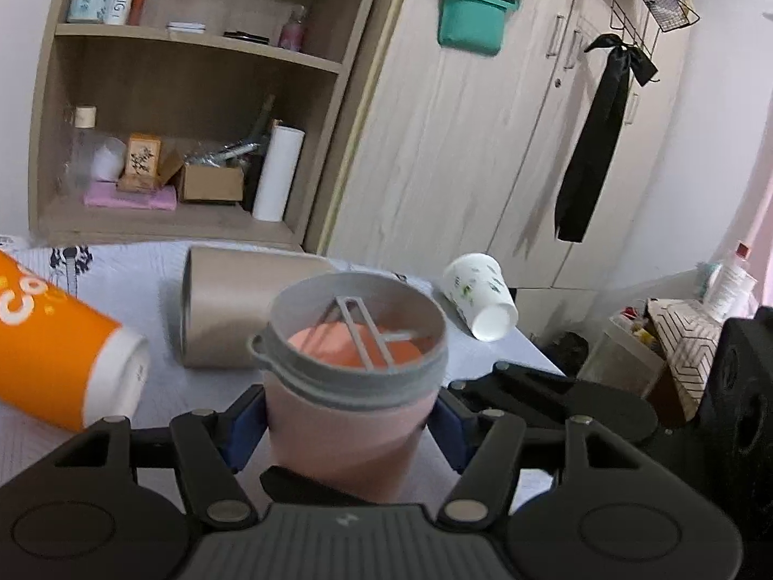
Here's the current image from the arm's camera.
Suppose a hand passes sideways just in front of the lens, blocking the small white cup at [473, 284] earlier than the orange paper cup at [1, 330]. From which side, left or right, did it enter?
right
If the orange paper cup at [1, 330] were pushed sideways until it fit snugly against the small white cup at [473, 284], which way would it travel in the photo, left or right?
right
